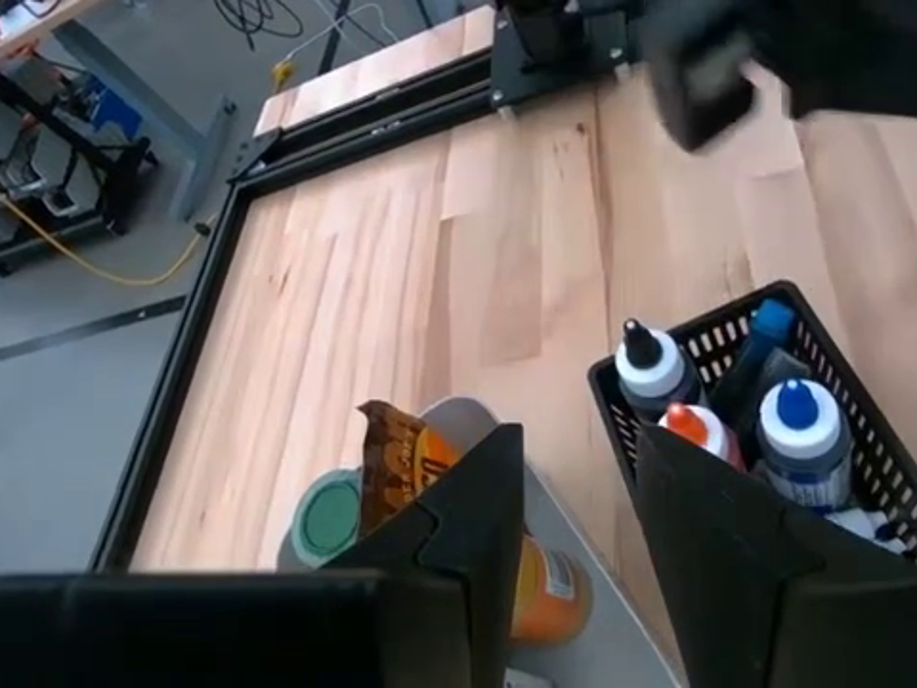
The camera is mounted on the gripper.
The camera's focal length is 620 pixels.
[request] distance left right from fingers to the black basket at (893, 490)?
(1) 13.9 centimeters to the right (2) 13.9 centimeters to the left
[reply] 1
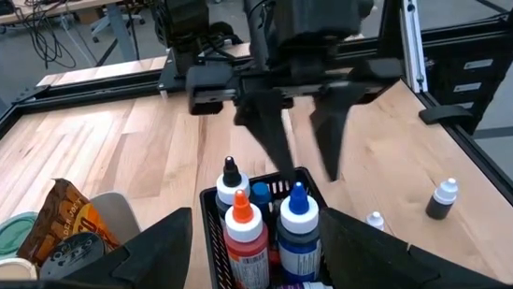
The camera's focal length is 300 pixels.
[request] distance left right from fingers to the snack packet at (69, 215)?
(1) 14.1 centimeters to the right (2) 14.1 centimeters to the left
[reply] 2
